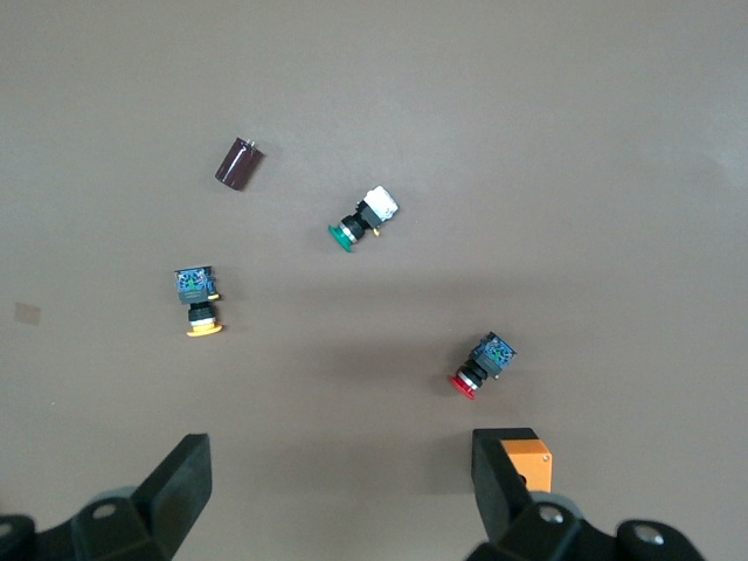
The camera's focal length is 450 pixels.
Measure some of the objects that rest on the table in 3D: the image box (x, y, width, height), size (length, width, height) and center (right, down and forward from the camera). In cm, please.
dark brown cylinder: [215, 138, 49, 53], [5.3, 3.1, 2.7], [-14.9, -12.9, 50.6] cm

